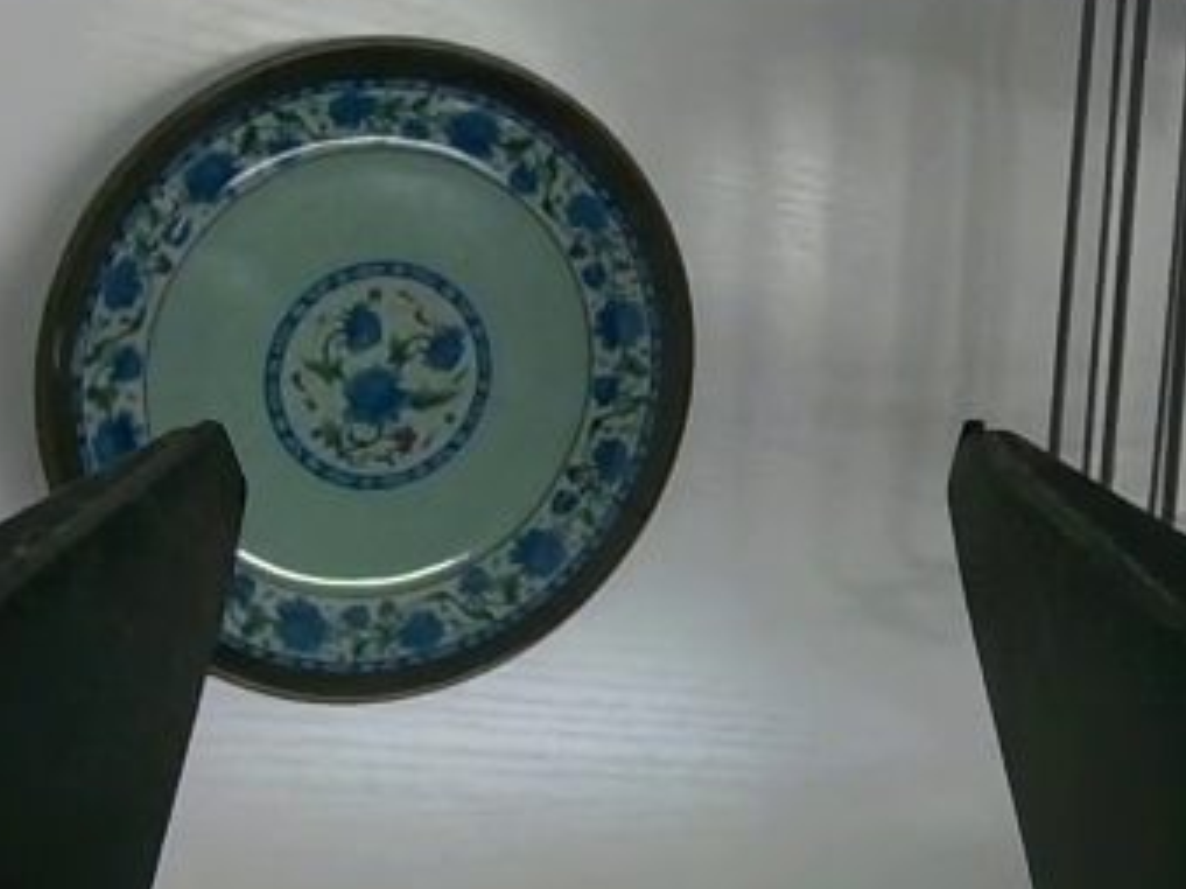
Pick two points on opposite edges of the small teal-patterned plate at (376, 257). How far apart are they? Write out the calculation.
True size: about 15.0 cm
Edge pixels: (169, 117), (584, 600)
Size in pixels = sqrt((584 - 169)^2 + (600 - 117)^2) = 637 px
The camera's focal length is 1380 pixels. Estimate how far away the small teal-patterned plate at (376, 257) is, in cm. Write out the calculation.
Depth = focal length * true size / size in pixels = 1380 * 15.0 / 637 = 32.5 cm
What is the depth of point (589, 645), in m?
0.355
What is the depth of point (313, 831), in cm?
32.7
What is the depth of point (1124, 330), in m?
0.428
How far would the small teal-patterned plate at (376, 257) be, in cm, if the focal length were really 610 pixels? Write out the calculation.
Depth = focal length * true size / size in pixels = 610 * 15.0 / 637 = 14.4 cm
